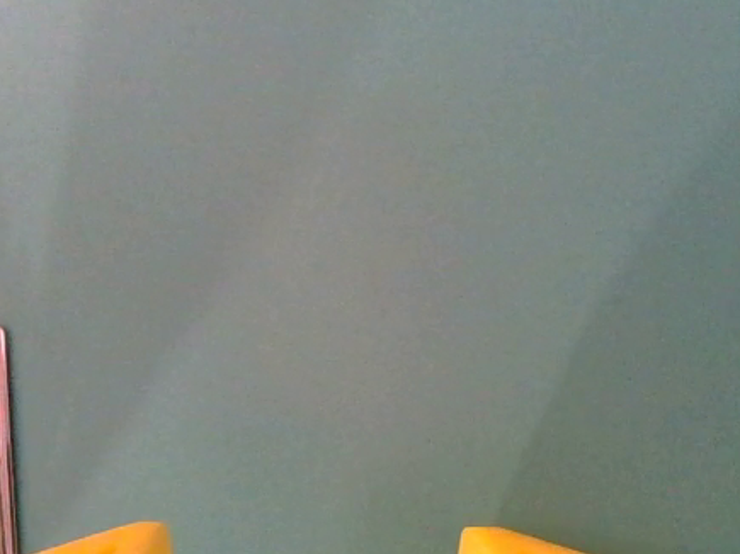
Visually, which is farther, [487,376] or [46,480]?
[46,480]

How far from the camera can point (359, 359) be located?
0.103 m

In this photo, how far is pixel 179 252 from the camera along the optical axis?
0.126 metres

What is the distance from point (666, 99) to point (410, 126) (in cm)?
3.5

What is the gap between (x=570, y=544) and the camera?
0.277ft

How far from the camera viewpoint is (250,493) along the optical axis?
0.366 feet

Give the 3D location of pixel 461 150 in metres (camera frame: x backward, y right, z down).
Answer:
(-0.098, 0.013, -0.018)

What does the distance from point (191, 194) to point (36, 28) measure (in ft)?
0.244

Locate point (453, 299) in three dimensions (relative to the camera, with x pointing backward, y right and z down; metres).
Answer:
(-0.096, 0.012, 0.003)

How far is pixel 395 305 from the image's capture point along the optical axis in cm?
10.1

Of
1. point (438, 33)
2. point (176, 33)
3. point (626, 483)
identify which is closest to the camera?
point (626, 483)

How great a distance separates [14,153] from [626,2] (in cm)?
14.0

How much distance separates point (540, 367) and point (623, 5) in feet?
0.156

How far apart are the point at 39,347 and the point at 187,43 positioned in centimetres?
7.6

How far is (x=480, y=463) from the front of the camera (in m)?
0.092

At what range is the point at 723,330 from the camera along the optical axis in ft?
0.258

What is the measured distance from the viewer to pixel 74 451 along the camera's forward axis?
0.138 metres

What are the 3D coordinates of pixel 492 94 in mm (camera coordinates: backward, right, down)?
(-97, 17, -26)

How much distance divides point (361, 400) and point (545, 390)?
28mm

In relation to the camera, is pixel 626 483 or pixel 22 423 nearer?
pixel 626 483

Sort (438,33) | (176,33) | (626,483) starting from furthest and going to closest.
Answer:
(176,33) → (438,33) → (626,483)

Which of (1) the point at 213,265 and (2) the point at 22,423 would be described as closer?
(1) the point at 213,265

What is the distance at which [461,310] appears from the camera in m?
0.096
